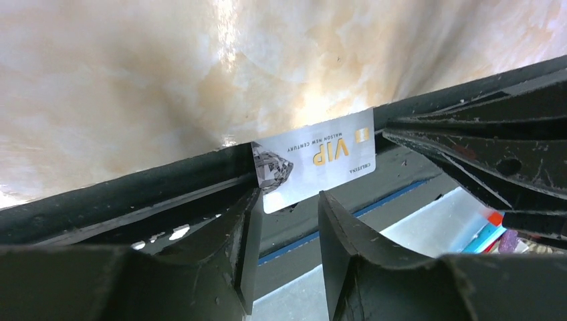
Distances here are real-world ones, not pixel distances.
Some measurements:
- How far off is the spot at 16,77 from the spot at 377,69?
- 13.7 centimetres
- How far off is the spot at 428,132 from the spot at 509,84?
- 21.6 centimetres
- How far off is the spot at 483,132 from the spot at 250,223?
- 11.6 centimetres
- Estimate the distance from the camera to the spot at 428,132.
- 15.6 centimetres
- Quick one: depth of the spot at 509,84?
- 29.5 centimetres
